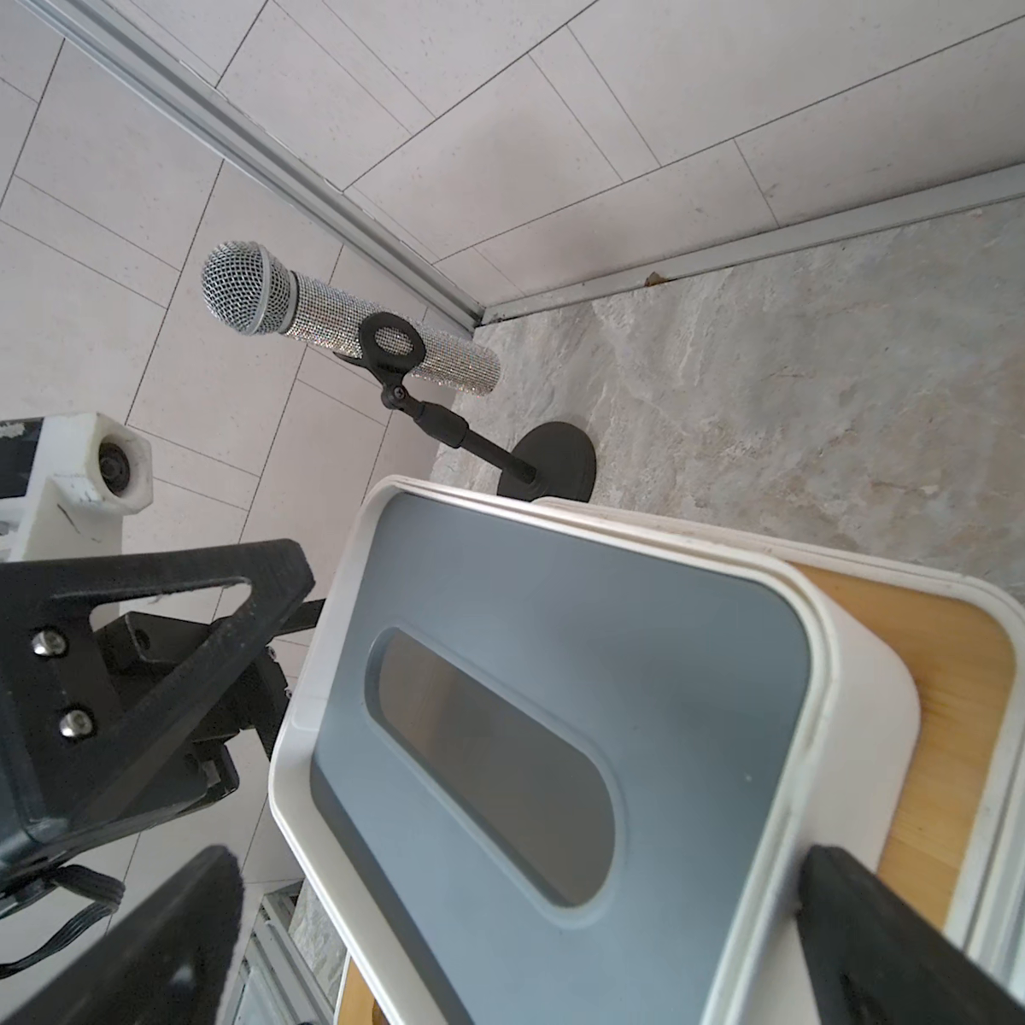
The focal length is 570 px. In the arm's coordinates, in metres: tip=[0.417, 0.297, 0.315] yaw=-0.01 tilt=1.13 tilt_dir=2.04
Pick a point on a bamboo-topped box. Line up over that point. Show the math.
Bamboo-topped box: pixel (955, 710)
Going straight down, the gripper lands at: (645, 869)
Error right in the picture ≈ 0.054 m
Error up in the picture ≈ 0.031 m
Picture right, in the arm's axes = (cos(yaw), sin(yaw)) = (cos(-0.01), sin(-0.01)) = (1.000, -0.010)
Picture up, in the arm's axes = (-sin(yaw), cos(yaw)) = (0.010, 1.000)
Move = error right × picture right + error up × picture up = 0.054 × (1.000, -0.010) + 0.031 × (0.010, 1.000) = (0.054, 0.030) m
New position = tip + move = (0.417, 0.297) + (0.054, 0.030) = (0.471, 0.327) m
Distance to move = √(0.054² + 0.030²) = 0.062 m
Lined up before the move (within 0.02 m)? 0.062 ≥ 0.02, so no
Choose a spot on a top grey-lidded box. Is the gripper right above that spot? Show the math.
Top grey-lidded box: pixel (568, 639)
Going straight down, the gripper lands at: (645, 869)
Error right in the picture ≈ -0.014 m
Error up in the picture ≈ 0.048 m
Picture right, in the arm's axes = (cos(yaw), sin(yaw)) = (cos(-0.01), sin(-0.01)) = (1.000, -0.010)
Picture up, in the arm's axes = (-sin(yaw), cos(yaw)) = (0.010, 1.000)
Move = error right × picture right + error up × picture up = -0.014 × (1.000, -0.010) + 0.048 × (0.010, 1.000) = (-0.014, 0.048) m
New position = tip + move = (0.417, 0.297) + (-0.014, 0.048) = (0.403, 0.345) m
Distance to move = √((-0.014)² + 0.048²) = 0.050 m
Lined up (within 0.02 m)? 0.050 ≥ 0.02, so no
